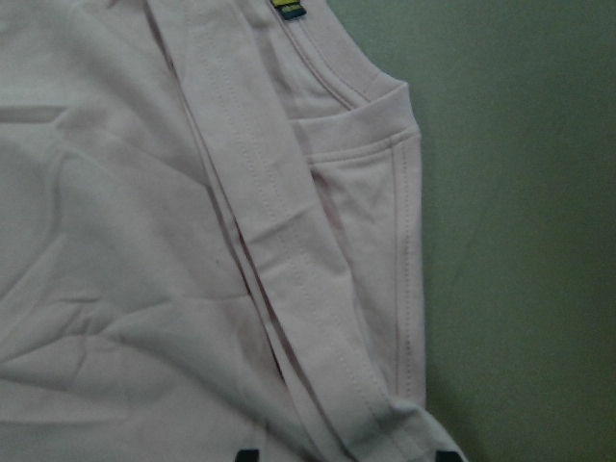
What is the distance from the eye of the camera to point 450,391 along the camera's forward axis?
0.172 metres

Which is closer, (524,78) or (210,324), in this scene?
(210,324)

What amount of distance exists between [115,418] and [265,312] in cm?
6.8

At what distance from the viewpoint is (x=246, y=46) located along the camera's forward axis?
193mm

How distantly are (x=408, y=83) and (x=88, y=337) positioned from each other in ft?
0.551

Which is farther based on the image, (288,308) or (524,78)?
(524,78)

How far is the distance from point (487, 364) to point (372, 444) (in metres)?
0.054

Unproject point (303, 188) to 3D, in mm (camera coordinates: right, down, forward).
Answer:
(-2, -17, 184)

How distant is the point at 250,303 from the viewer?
17.6cm

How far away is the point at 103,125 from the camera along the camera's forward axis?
0.611ft

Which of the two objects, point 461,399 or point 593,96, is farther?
point 593,96

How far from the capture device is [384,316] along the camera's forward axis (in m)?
0.177

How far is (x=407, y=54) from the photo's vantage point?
0.197 meters

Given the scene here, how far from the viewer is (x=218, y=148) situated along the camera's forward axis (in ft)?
0.610

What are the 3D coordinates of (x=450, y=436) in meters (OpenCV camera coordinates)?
(0.054, 0.079, 0.169)

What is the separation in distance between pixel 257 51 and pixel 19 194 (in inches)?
4.53

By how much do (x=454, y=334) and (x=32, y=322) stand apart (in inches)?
6.48

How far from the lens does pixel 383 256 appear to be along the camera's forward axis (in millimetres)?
181

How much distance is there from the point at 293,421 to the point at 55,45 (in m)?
0.186

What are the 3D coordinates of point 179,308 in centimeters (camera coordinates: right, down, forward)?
(-5.1, 3.1, 17.4)

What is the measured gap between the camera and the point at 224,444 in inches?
6.56
